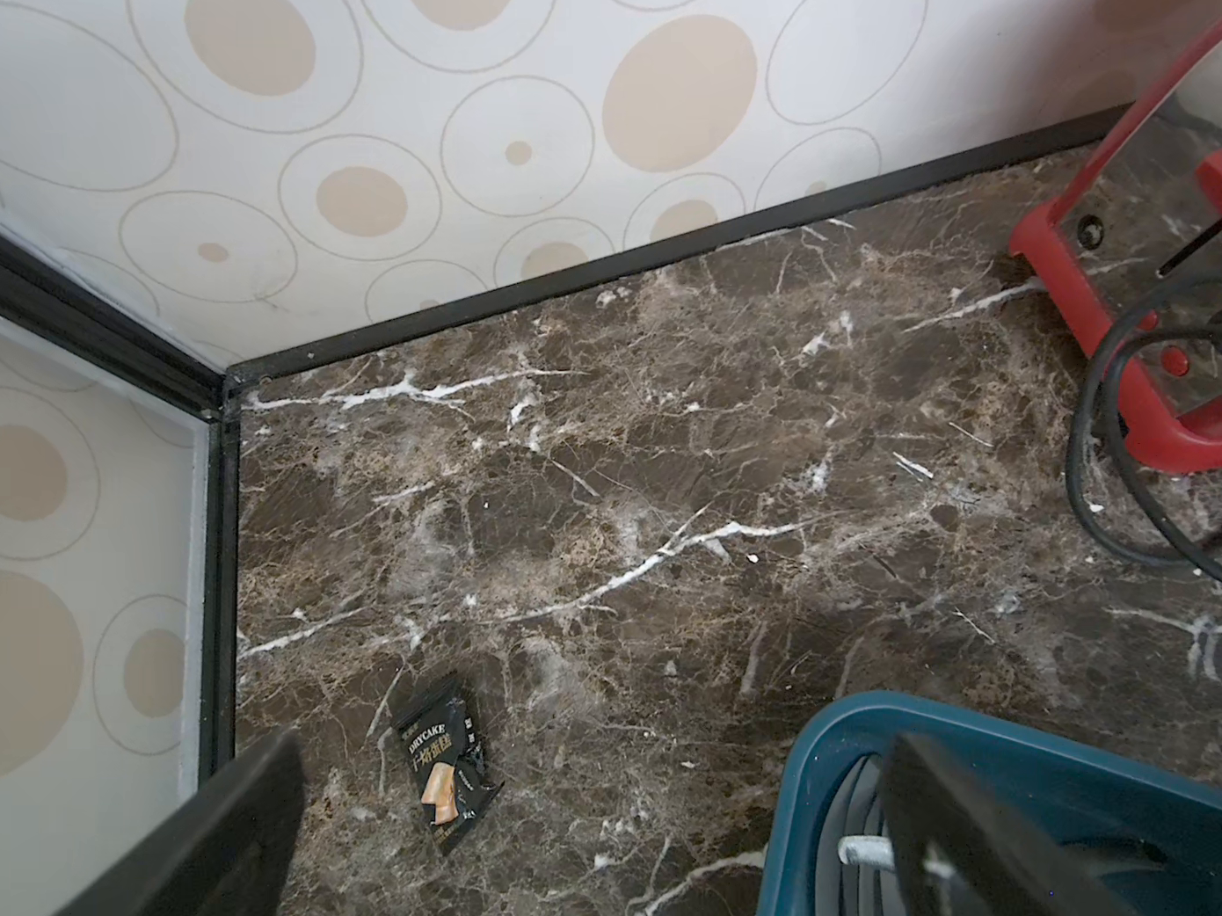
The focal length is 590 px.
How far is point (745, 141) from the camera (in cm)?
43.3
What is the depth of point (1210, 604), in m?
0.33
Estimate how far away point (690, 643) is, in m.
0.37
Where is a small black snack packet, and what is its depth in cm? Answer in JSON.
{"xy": [434, 727], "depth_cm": 35.2}
